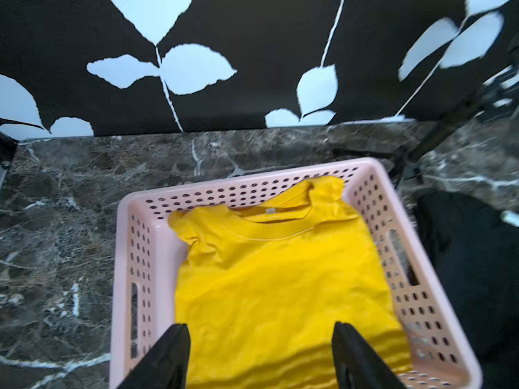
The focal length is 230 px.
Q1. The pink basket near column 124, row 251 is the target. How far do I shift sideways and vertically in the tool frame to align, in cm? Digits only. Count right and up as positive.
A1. (-14.4, -6.6)

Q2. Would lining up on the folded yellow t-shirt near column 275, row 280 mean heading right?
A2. yep

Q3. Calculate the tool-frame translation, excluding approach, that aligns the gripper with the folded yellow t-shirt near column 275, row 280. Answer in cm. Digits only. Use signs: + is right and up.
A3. (2.0, -14.0)

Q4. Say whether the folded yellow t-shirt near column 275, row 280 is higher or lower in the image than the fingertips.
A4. higher

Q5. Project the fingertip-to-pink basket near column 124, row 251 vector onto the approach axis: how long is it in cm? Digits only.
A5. 13.4

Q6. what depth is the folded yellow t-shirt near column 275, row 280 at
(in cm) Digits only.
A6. 31.1

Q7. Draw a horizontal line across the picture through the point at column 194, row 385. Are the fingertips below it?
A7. nope

